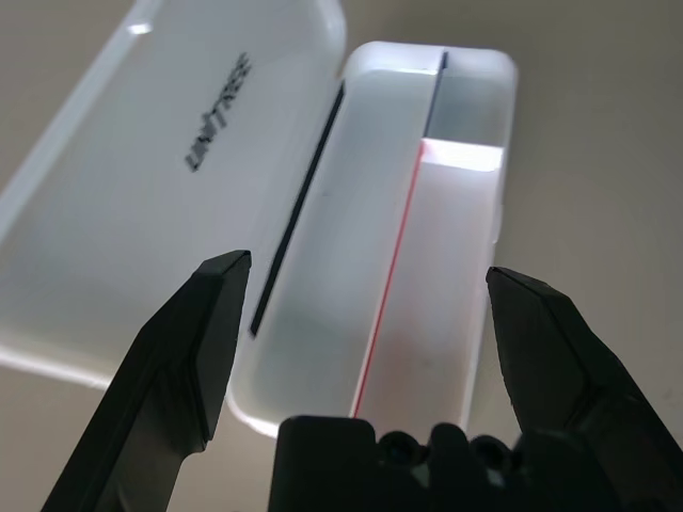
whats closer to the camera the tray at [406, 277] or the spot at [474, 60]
The tray at [406, 277]
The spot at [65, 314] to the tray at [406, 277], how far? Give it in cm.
12.0 cm
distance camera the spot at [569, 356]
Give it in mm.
81 mm
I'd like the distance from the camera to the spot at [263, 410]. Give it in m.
0.159 m
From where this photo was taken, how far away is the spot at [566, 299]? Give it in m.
0.095 m
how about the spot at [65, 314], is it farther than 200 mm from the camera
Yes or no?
No
